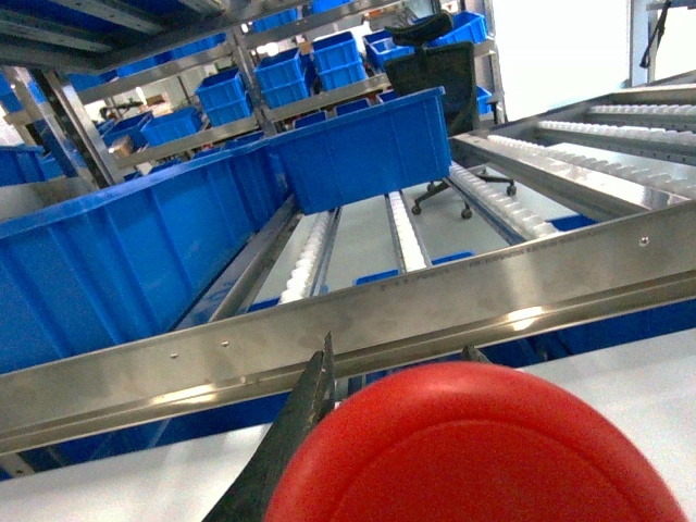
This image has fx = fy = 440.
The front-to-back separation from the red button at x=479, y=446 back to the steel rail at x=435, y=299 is 35.2 centimeters.
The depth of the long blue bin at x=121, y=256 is 42.8 centimeters.
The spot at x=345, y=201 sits 90.1 centimeters from the camera.
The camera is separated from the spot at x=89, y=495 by 52.7 centimeters.
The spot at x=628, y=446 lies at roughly 6.0 centimeters from the camera.
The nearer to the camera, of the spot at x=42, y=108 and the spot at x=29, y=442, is the spot at x=29, y=442.
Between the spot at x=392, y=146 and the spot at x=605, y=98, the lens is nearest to the spot at x=392, y=146.
